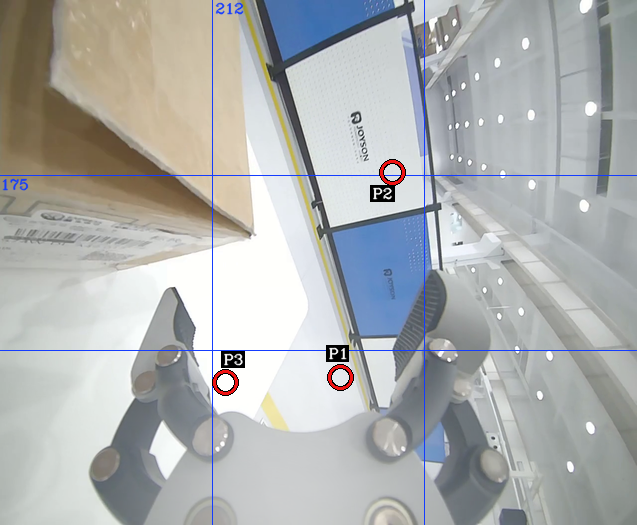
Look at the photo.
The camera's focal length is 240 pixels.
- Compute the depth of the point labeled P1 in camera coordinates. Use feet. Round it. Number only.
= 8
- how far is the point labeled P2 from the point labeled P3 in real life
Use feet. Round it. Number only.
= 7
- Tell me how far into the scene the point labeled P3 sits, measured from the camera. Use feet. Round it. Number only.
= 1
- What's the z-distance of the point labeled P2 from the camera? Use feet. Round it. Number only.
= 7
